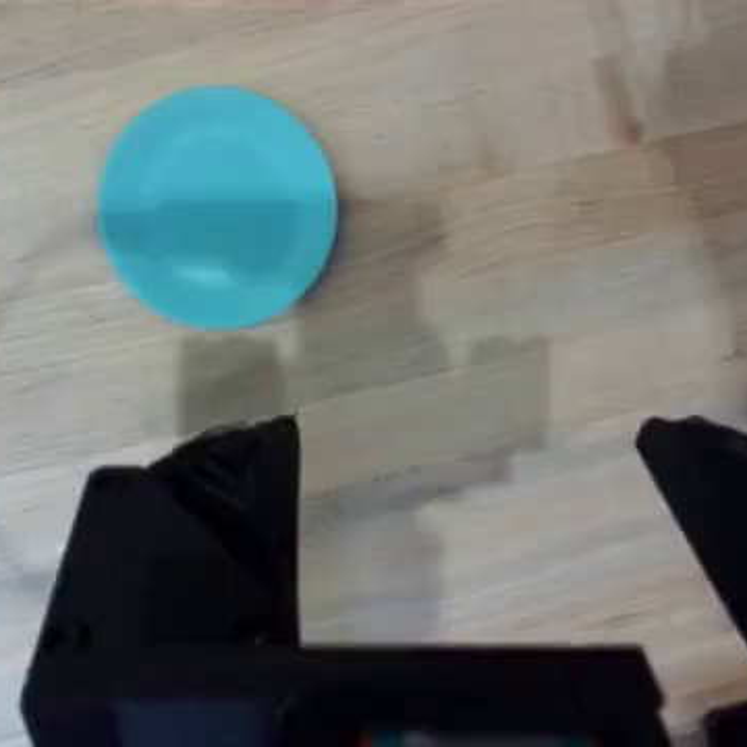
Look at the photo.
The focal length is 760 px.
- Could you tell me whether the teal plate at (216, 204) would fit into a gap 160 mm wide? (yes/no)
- yes
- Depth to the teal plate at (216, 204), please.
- Estimated at 14.6 in.
